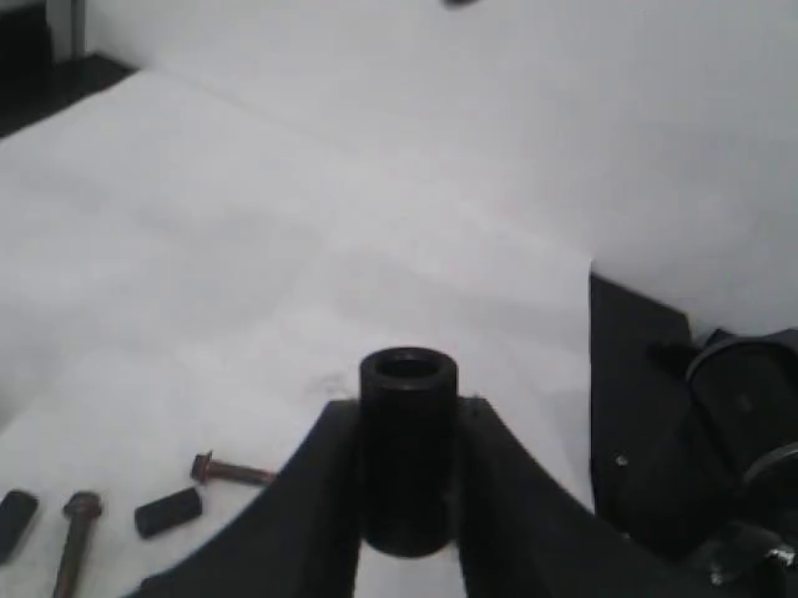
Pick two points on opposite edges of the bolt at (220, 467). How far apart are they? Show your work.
Real size ≈ 4.7 cm
Edges: (192, 466), (271, 471)
Size in pixels = sqrt((271 - 192)^2 + (471 - 466)^2) = 79 px
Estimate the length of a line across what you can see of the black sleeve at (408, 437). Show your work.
Real size ≈ 3.6 cm
Edges: (408, 348), (408, 557)
Size in pixels = 557 - 348 = 209 px
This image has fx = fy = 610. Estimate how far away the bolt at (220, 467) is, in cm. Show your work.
Distance from the camera = focal length * real size / size in pixels = 610 * 4.7 / 79 = 36.3 cm
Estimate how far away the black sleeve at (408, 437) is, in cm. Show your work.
Distance from the camera = focal length * real size / size in pixels = 610 * 3.6 / 209 = 10.5 cm
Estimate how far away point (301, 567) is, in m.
0.07
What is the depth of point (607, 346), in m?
0.57
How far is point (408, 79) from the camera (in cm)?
60.4
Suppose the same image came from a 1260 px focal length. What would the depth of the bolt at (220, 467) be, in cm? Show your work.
Distance from the camera = focal length * real size / size in pixels = 1260 * 4.7 / 79 = 75.0 cm
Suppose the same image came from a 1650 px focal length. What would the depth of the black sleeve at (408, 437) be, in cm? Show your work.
Distance from the camera = focal length * real size / size in pixels = 1650 * 3.6 / 209 = 28.4 cm
